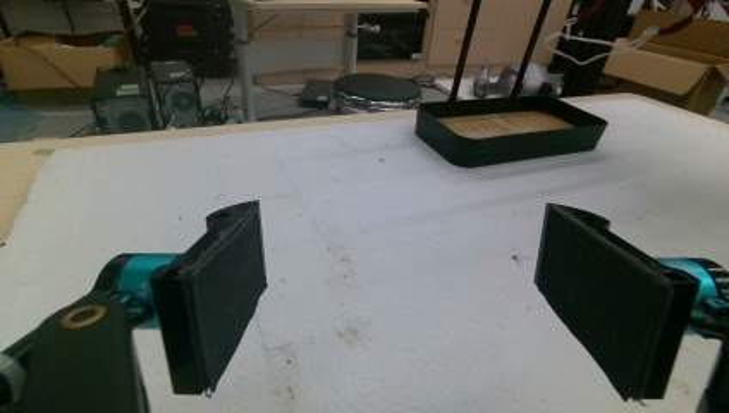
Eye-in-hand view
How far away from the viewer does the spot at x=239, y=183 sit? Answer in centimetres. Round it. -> 31 cm
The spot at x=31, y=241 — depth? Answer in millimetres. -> 236 mm
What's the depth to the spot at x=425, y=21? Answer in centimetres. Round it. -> 274 cm
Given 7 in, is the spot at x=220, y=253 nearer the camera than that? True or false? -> true
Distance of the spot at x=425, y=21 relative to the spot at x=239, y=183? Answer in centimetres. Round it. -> 284 cm
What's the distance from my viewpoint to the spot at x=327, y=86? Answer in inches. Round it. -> 94 in
